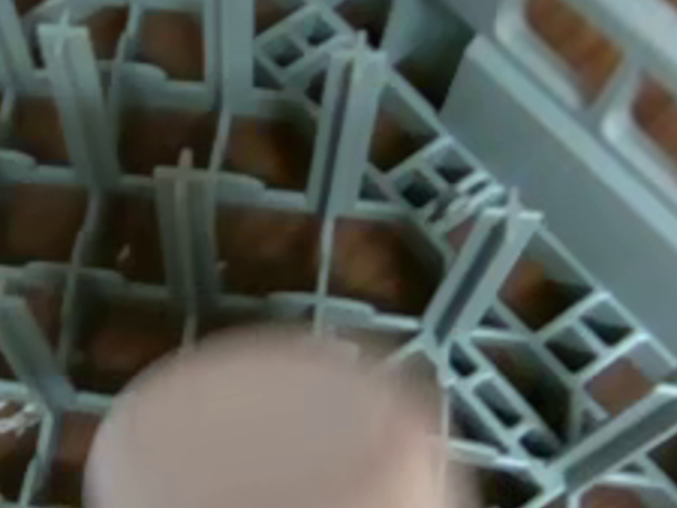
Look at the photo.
Quick one: depth of the spot at pixel x=179, y=329?
A: 19.0 cm B: 46.5 cm C: 29.7 cm
=> C
Tell me the distance between the spot at pixel x=398, y=250 and the spot at pixel x=13, y=461.
A: 3.2 cm B: 13.5 cm C: 8.3 cm D: 5.1 cm
=> B
How far does the spot at pixel x=13, y=461 lie from the point of view of this shot?
A: 51.6 cm B: 27.5 cm
=> B
Give me the depth of the spot at pixel x=398, y=250.
A: 11.0 cm B: 31.7 cm C: 18.7 cm
=> B
Report the depth value at the spot at pixel x=591, y=296.
A: 30.7 cm B: 49.9 cm
=> A
